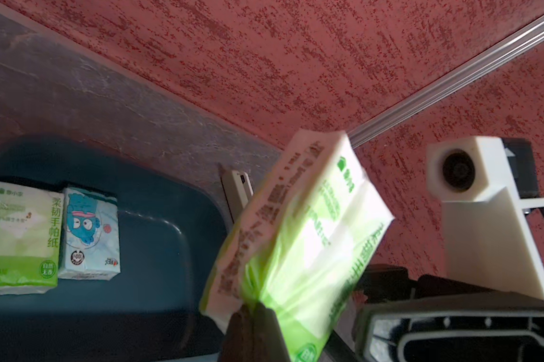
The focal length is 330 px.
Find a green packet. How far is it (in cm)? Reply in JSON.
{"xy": [298, 235], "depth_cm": 10.1}
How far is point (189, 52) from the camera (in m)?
0.520
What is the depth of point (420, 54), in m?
0.674
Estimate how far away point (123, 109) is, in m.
0.435
